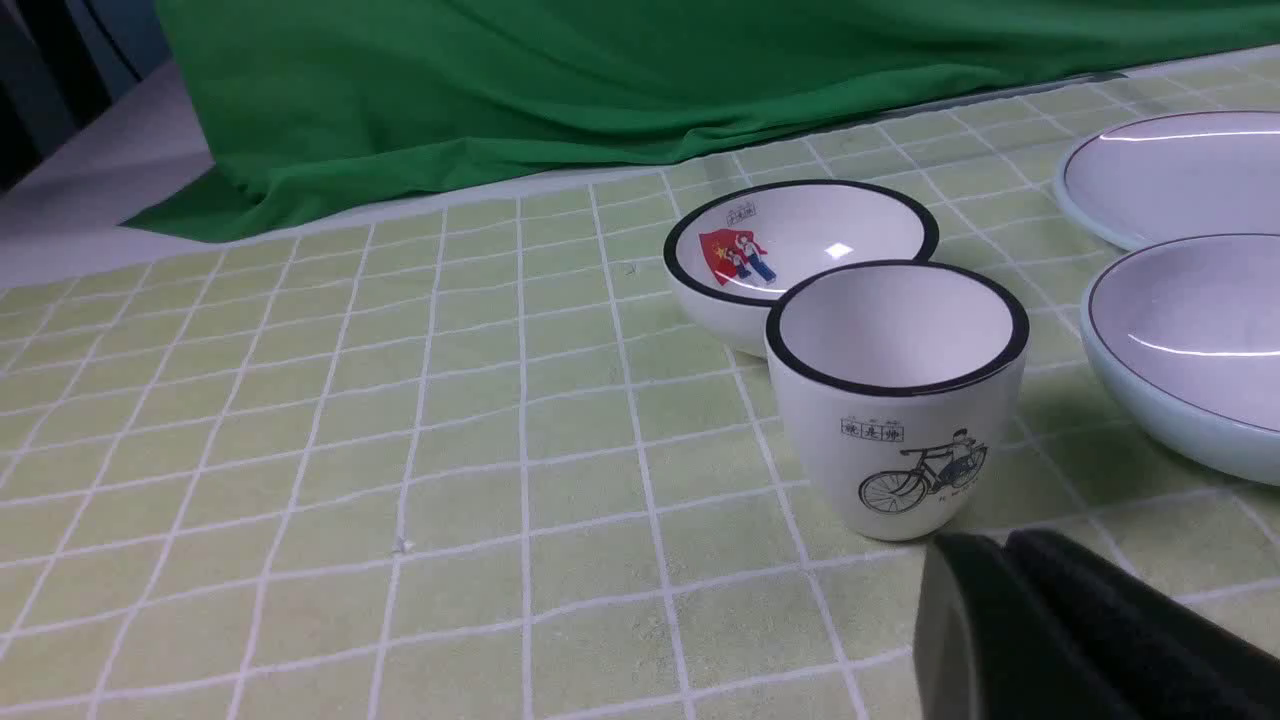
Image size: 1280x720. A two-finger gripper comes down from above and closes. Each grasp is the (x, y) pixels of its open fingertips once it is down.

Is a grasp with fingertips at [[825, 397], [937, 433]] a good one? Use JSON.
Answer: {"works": false, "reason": "too_narrow"}

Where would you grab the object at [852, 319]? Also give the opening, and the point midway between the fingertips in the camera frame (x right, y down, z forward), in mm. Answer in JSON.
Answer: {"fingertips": [[751, 394], [1042, 400]], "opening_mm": 90, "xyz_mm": [80, 8, 292]}

